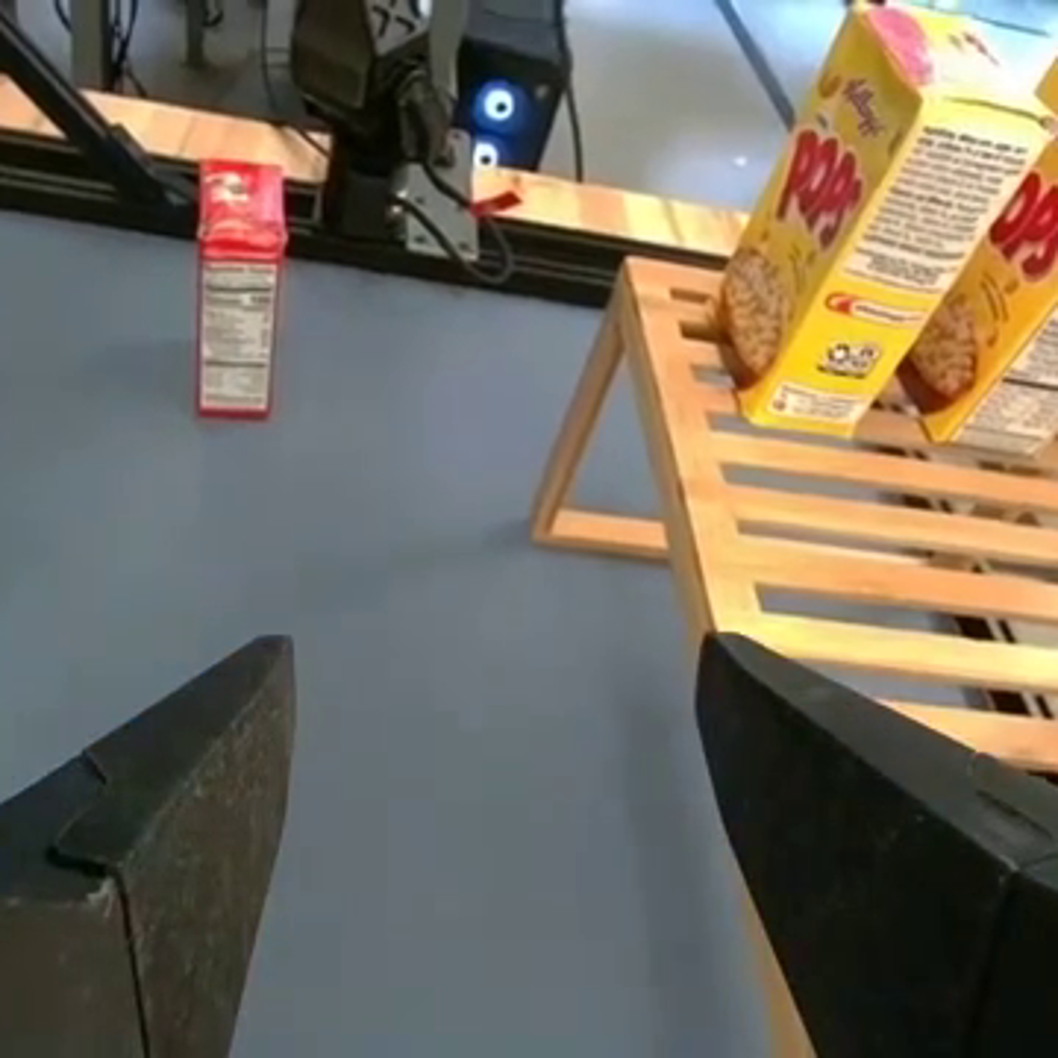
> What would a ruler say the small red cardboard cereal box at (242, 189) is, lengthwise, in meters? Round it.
0.14
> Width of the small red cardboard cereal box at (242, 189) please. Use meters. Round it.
0.04
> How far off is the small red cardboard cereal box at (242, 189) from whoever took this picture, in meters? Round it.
0.48
